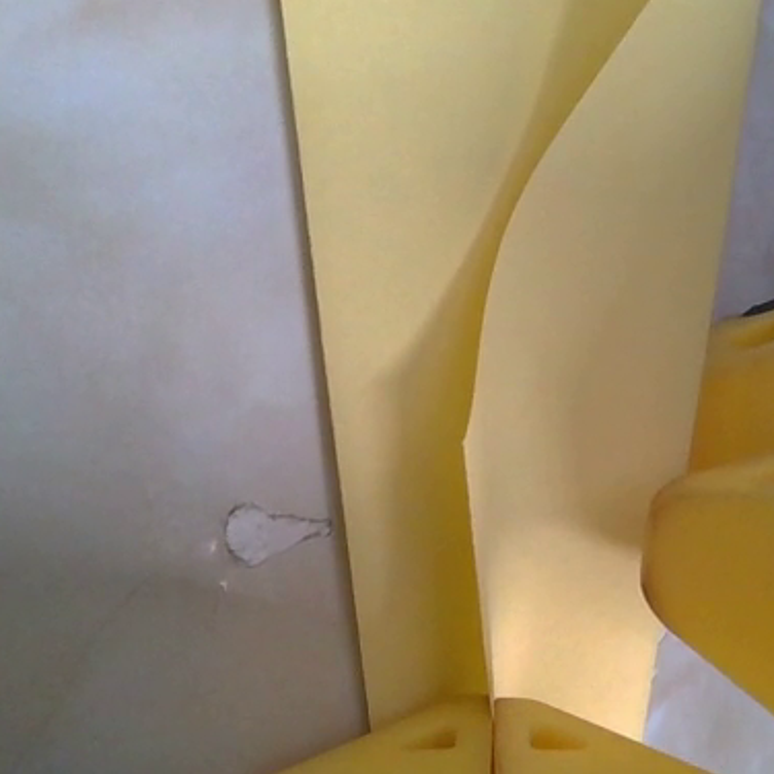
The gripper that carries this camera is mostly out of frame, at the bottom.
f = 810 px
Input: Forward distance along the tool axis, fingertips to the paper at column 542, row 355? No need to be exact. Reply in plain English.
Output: Approximately 2 centimeters.
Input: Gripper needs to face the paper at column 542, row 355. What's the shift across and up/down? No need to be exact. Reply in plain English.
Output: Shift 1 centimeter right and 4 centimeters up.
